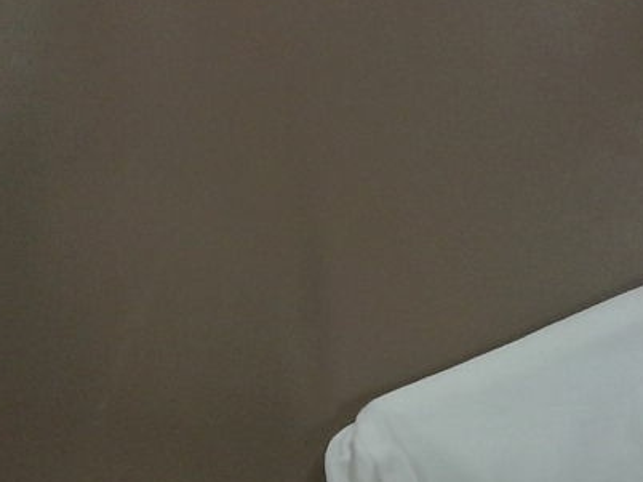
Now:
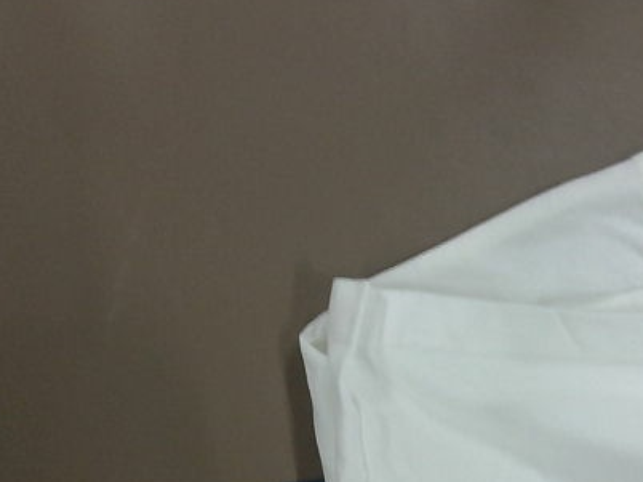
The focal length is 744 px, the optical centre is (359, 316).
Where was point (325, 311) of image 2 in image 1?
[355, 425]
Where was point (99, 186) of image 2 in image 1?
[110, 253]
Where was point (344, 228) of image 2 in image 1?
[389, 318]
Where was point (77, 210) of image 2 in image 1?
[82, 280]
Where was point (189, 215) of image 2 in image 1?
[207, 292]
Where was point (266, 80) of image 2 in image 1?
[312, 137]
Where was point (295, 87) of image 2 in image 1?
[345, 146]
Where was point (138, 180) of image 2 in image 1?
[154, 248]
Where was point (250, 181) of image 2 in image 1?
[282, 256]
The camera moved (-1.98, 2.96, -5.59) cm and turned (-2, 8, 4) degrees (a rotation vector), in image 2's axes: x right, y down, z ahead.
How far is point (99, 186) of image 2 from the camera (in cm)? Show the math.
Same point in image 1: (110, 253)
Lens distortion: small
Corrected for the turn = (110, 253) rotated by (2, -8, -4) degrees = (-18, 245)
Parallax in x = -18 - 99 = -117 px
Pixels from centre = -18 - 359 = -377 px
Depth = (focal length * move right - pixels from centre * move ahead) / parallax = (744 * (-1.98) - (-377) * (-5.59)) / (-117) = (-1473.12 - 2107.43) / (-117) = -3580.55 / (-117) = 30.6 cm
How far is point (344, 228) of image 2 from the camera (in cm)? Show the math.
Same point in image 1: (389, 318)
Lens distortion: small
Corrected for the turn = (389, 318) rotated by (2, -8, -4) degrees = (284, 293)
Parallax in y = 293 - 228 = 65 px
Pixels from centre = 293 - 316 = -23 px
Depth = (focal length * move down - pixels from centre * move ahead) / parallax = (744 * 2.96 - (-23) * (-5.59)) / 65 = (2202.24 - 128.57) / 65 = 2073.67 / 65 = 31.9 cm
